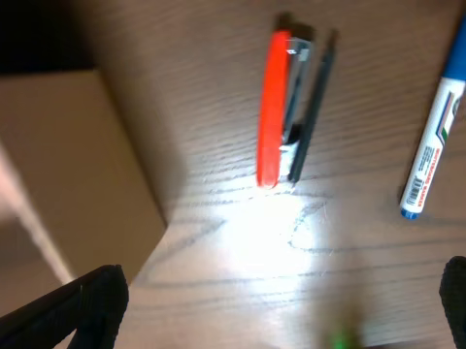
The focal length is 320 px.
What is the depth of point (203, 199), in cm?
25.1
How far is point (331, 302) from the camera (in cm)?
28.2
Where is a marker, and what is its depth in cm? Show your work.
Position in the image: (461, 58)
Endpoints: (430, 110), (453, 118)
Size in pixels = √((453 - 430)² + (118 - 110)²) = 24 px
Real size ≈ 1.5 cm
Depth = focal length × real size / size in pixels = 320 × 1.5 / 24 = 20.0 cm
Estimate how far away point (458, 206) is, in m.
0.240
